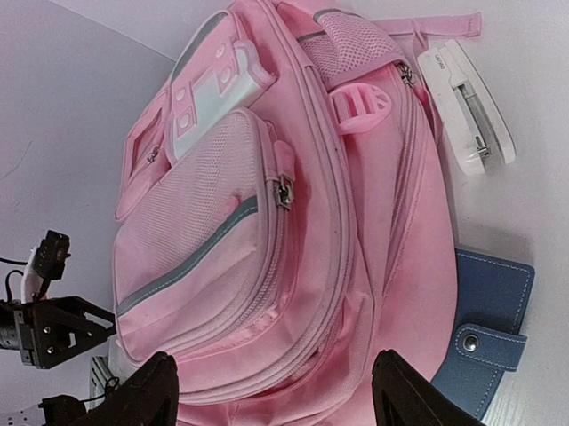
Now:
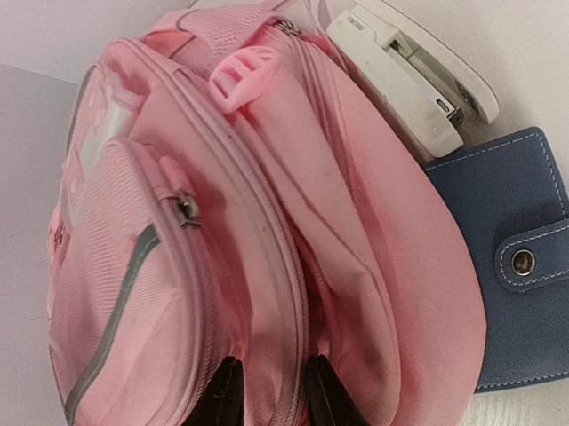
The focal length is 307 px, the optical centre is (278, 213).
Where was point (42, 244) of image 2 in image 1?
[89, 188]
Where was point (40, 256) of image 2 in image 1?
[85, 199]
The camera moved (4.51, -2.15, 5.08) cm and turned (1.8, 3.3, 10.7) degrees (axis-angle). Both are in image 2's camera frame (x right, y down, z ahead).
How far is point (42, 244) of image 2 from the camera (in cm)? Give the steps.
Same point in image 1: (89, 188)
Lens distortion: too large to triangulate
Estimated depth ≈ 49.7 cm
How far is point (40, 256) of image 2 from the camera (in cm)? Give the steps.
Same point in image 1: (85, 199)
Lens distortion: too large to triangulate
Estimated depth ≈ 49.0 cm
